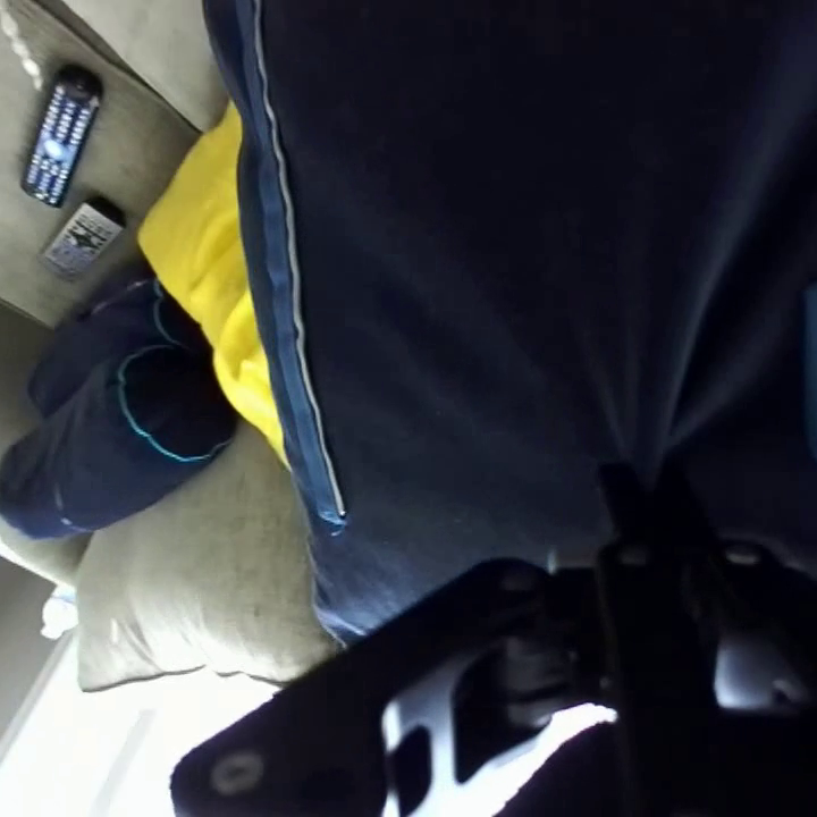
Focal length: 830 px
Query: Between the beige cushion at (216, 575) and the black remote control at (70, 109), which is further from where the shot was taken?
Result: the beige cushion
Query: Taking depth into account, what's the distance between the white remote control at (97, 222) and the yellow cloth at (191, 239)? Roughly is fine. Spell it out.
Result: two hundred forty-three millimetres
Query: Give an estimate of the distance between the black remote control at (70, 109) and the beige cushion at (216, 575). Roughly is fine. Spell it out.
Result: five hundred sixty-one millimetres
